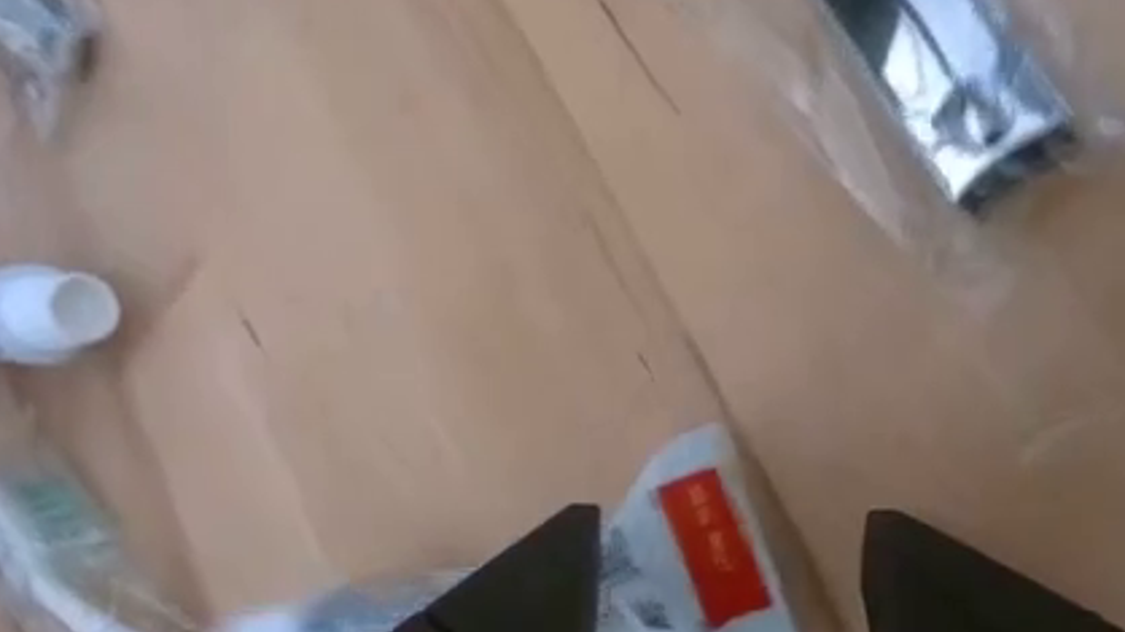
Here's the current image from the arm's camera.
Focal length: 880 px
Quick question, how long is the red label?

2.1 centimeters

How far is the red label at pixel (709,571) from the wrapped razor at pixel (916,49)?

7.2 centimeters

